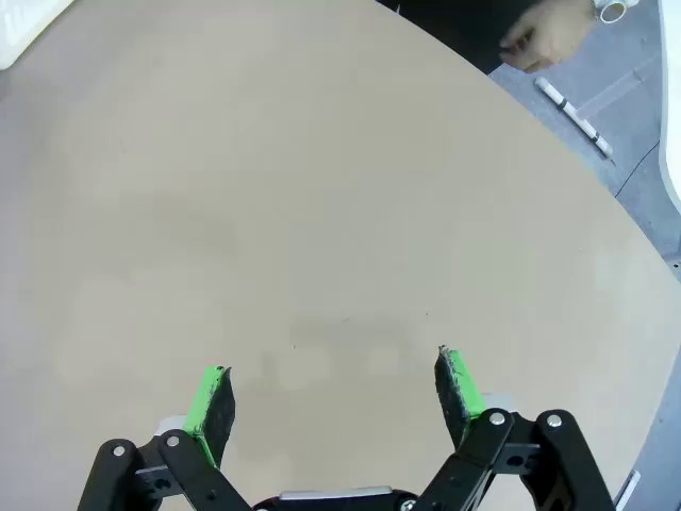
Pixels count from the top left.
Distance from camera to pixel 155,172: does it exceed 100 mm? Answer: yes
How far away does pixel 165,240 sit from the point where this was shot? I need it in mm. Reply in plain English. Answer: Looking through the camera, pixel 165,240 is about 249 mm away.
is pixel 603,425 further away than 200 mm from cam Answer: yes
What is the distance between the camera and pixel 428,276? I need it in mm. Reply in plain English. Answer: Along the camera's viewing axis, pixel 428,276 is 278 mm out.
